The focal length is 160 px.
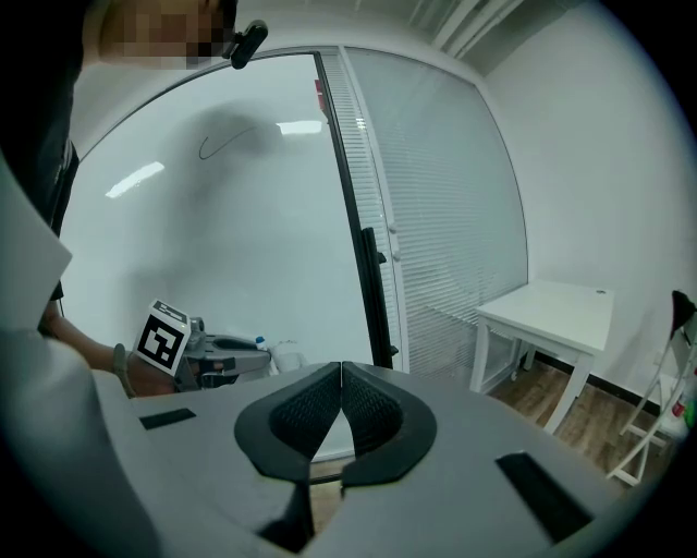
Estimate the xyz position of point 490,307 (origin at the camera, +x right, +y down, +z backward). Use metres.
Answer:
(0.727, 0.147, -0.682)

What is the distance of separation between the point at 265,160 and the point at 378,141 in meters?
0.56

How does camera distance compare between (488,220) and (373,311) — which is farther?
(488,220)

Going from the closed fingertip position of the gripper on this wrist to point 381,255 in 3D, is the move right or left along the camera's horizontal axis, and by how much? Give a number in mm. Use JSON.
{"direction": "right", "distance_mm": 72}

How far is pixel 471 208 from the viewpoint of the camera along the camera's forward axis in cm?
67.6

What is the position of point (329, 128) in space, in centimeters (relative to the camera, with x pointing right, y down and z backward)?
(-3.9, -30.9, -26.6)

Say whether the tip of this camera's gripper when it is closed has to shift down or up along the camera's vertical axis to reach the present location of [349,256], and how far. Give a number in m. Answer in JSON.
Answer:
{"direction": "up", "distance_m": 0.094}

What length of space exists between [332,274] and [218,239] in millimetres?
220

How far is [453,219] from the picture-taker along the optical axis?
2.174ft

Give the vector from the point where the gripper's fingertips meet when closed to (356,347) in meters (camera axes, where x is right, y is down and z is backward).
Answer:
(0.024, 0.084, -0.211)

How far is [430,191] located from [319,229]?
614 mm

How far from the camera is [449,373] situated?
771mm

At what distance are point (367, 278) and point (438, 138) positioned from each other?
34.02 inches

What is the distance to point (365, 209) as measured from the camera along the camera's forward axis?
0.59 m

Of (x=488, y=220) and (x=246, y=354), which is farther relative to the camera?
(x=488, y=220)

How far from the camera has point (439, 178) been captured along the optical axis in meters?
0.63

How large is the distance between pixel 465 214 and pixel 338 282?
76.8 cm

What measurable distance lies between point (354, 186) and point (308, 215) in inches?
15.39

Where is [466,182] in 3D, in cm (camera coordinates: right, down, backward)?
(59.9, -49.0, -65.8)

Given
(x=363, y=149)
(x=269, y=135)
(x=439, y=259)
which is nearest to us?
(x=269, y=135)

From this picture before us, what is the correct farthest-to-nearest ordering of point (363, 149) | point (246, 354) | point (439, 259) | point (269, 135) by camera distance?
point (439, 259)
point (363, 149)
point (269, 135)
point (246, 354)

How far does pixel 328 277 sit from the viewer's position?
0.29 m

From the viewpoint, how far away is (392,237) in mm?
620

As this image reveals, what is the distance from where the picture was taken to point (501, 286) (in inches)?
30.30

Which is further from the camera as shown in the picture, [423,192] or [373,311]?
[423,192]

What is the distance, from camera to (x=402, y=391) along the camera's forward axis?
61mm

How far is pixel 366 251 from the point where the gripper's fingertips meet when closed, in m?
0.22
